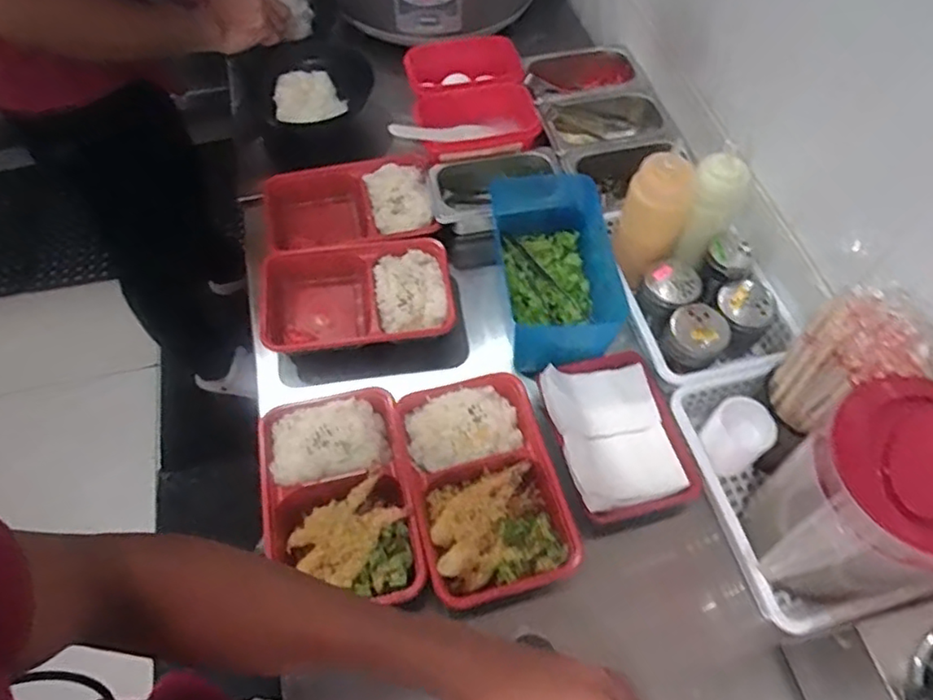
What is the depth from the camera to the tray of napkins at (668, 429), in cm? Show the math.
Edges: (607, 354), (645, 516)
Actual span across the view ~ 17.4 cm
Span in pixels = sqrt((645 - 607)**2 + (516 - 354)**2) = 166 px
Focal length ~ 640 px
Depth = focal length * actual span / span in pixels = 640 * 17.4 / 166 = 67.1 cm
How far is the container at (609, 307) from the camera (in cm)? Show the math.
Edges: (546, 174), (573, 362)
Actual span across the view ~ 22.5 cm
Span in pixels = sqrt((573 - 546)**2 + (362 - 174)**2) = 190 px
Depth = focal length * actual span / span in pixels = 640 * 22.5 / 190 = 75.8 cm
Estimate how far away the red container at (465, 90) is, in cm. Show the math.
Edges: (412, 116), (531, 95)
Actual span across the view ~ 16.7 cm
Span in pixels = sqrt((531 - 412)**2 + (116 - 95)**2) = 121 px
Depth = focal length * actual span / span in pixels = 640 * 16.7 / 121 = 88.3 cm
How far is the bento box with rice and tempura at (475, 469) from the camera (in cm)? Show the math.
Edges: (460, 382), (513, 596)
Actual span across the view ~ 22.1 cm
Span in pixels = sqrt((513 - 460)**2 + (596 - 382)**2) = 220 px
Depth = focal length * actual span / span in pixels = 640 * 22.1 / 220 = 64.3 cm
